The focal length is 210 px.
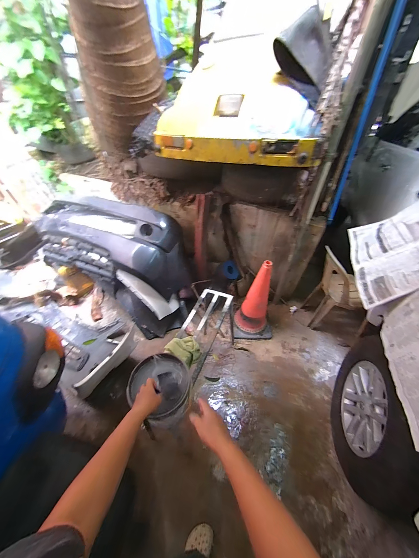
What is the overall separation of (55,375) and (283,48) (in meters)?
1.833

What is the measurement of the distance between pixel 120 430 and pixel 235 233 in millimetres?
1767

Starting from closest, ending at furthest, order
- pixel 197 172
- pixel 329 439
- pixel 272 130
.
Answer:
pixel 272 130 → pixel 329 439 → pixel 197 172

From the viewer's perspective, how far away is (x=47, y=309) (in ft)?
6.792

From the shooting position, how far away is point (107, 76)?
1.419 meters

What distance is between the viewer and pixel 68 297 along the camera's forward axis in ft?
6.907

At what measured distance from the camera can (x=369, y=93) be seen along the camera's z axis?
3.459 ft

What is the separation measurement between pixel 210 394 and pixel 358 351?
3.434 feet

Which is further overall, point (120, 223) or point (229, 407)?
point (120, 223)

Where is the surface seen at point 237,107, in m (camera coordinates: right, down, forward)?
(0.152, -0.948, 1.131)

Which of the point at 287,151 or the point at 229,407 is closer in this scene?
the point at 287,151

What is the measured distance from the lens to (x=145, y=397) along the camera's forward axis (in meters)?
0.625

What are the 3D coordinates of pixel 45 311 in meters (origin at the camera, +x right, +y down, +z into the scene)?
(-1.671, 0.328, 2.086)

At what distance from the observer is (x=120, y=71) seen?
1398mm

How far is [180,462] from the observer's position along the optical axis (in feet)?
4.010

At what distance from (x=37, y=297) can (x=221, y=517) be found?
7.582ft

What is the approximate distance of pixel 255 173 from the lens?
1.589 metres

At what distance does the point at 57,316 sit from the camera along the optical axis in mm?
2084

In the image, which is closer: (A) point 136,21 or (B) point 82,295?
(A) point 136,21

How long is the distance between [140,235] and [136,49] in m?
1.248

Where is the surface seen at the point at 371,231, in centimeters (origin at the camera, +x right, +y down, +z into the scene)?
(101.0, -29.6, 127.5)

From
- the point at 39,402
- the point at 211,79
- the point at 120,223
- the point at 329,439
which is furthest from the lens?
the point at 120,223

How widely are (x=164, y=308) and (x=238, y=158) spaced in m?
1.207
